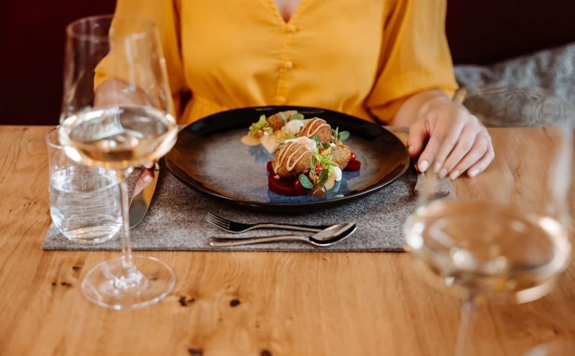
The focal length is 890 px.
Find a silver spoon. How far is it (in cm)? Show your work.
Position in the image: (313, 240)
Edges: (210, 243), (355, 230)
Apparent span = sqrt((355 - 210)^2 + (243 - 230)^2) = 146 px
Real span ≈ 14.2 cm
Distance from the camera = focal length * real span / apparent span = 890 * 14.2 / 146 = 86.6 cm
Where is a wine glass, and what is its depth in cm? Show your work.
Position in the image: (118, 135)
Edges: (109, 15), (130, 307)
Apparent span = sqrt((130 - 109)^2 + (307 - 15)^2) = 293 px
Real span ≈ 24.8 cm
Distance from the camera = focal length * real span / apparent span = 890 * 24.8 / 293 = 75.3 cm
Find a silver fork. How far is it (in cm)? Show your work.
Position in the image: (260, 225)
Edges: (207, 220), (331, 225)
Apparent span = sqrt((331 - 207)^2 + (225 - 220)^2) = 124 px
Real span ≈ 12.3 cm
Distance from the camera = focal length * real span / apparent span = 890 * 12.3 / 124 = 88.3 cm
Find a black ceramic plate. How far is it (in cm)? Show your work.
Position in the image: (247, 164)
Edges: (166, 159), (407, 161)
Apparent span = sqrt((407 - 166)^2 + (161 - 159)^2) = 241 px
Real span ≈ 28.1 cm
Distance from the camera = focal length * real span / apparent span = 890 * 28.1 / 241 = 103.8 cm
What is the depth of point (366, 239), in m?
0.879
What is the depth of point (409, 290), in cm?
81.3
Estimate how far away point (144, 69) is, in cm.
74.4
